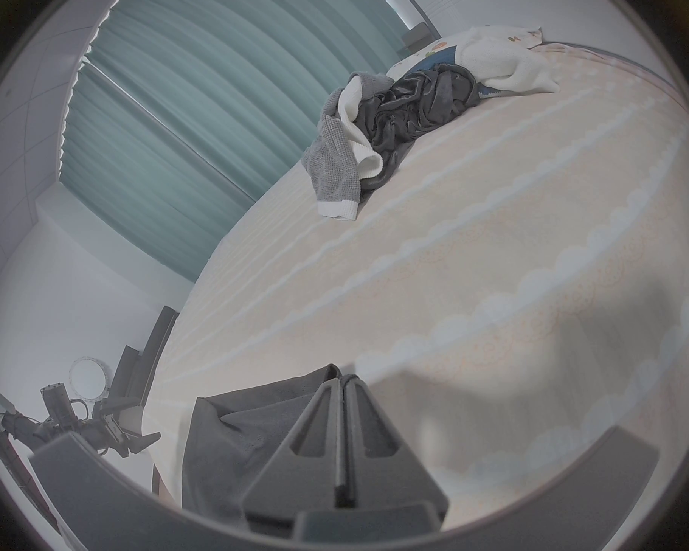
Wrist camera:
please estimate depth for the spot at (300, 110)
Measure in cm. 108.8
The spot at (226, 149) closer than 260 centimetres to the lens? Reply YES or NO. YES
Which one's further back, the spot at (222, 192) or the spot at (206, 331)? spot at (222, 192)
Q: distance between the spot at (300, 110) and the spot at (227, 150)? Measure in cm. 63.3
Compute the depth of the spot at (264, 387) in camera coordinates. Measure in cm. 16.0
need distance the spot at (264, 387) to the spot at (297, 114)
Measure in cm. 156.0
